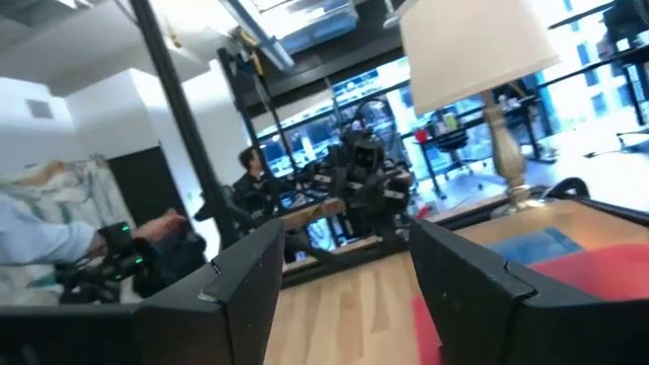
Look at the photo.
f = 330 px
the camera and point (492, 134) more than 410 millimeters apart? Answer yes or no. Yes.
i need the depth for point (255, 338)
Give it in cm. 7.6
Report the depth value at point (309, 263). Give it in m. 0.839
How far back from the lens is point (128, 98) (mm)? 3425
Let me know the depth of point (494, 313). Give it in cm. 6.4
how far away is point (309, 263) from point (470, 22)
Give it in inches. 24.7
